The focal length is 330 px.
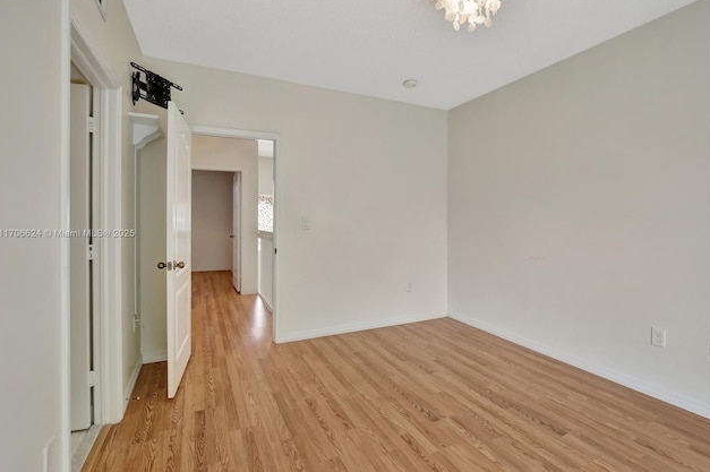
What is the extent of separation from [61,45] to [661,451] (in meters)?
3.29

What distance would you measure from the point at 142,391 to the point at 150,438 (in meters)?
0.62

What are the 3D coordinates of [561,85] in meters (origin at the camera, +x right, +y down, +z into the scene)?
(1.76, -1.29, 2.81)

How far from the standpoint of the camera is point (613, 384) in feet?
8.05

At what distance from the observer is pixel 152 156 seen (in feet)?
8.67

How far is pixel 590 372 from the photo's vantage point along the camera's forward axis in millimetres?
2623

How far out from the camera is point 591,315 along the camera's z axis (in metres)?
2.65

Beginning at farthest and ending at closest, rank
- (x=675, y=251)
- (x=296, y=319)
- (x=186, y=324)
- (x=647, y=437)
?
(x=296, y=319) → (x=186, y=324) → (x=675, y=251) → (x=647, y=437)

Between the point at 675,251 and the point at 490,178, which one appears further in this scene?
the point at 490,178

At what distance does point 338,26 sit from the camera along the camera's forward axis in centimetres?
227

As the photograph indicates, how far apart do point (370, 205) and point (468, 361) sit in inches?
71.4

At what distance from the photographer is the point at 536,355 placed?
9.68 ft

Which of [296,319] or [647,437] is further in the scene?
[296,319]

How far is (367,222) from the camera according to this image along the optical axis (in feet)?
11.9

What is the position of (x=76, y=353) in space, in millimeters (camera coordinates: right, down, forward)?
(-1540, 650, 1805)

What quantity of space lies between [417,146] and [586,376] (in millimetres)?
2739

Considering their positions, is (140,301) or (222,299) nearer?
(140,301)

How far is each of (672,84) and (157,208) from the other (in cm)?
385

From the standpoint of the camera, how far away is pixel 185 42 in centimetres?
247

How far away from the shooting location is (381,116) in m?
3.66

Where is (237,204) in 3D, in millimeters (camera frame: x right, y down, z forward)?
(-2046, -553, 5682)

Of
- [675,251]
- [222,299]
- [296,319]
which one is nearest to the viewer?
[675,251]

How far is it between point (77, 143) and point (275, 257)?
5.82ft
